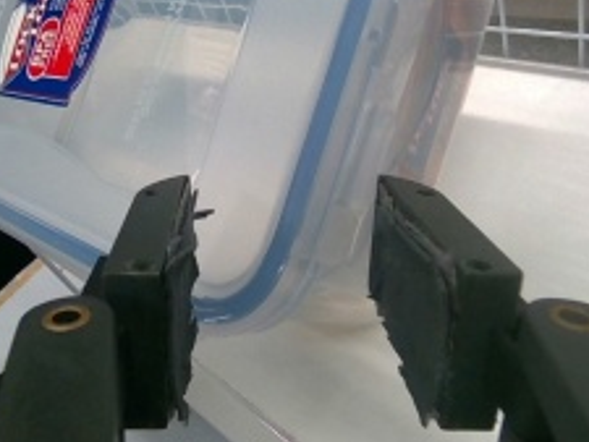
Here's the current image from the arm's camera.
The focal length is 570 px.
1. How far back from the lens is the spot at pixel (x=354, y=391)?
14 inches
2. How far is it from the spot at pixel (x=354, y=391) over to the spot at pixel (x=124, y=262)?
12 inches
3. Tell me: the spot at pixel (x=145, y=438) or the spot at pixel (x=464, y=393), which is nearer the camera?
the spot at pixel (x=464, y=393)
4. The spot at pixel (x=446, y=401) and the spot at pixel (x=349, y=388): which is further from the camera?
the spot at pixel (x=349, y=388)
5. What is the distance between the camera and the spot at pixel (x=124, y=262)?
3 inches
